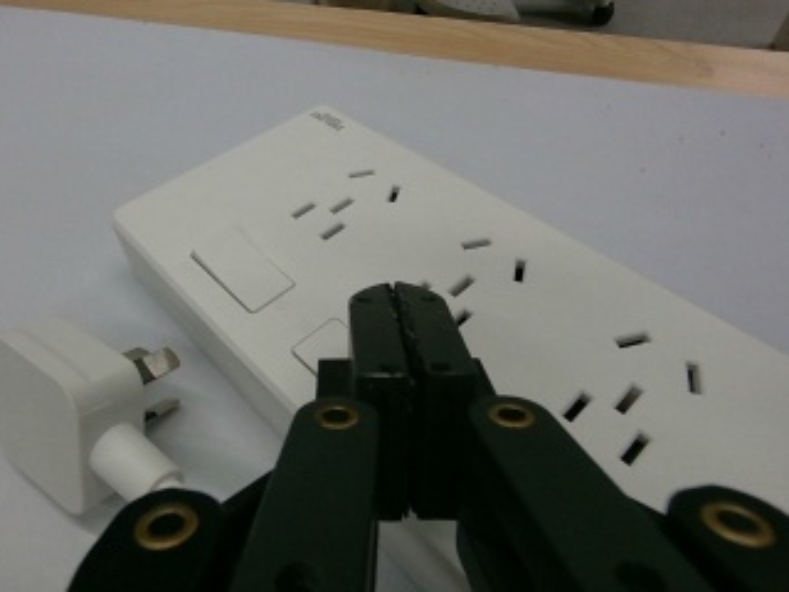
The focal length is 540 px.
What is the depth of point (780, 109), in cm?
21.8
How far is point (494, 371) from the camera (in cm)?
11.5
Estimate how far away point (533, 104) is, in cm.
22.9
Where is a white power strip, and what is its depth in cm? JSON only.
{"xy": [319, 215], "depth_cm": 15.2}
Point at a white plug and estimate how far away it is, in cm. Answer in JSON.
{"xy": [65, 386], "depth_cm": 10.3}
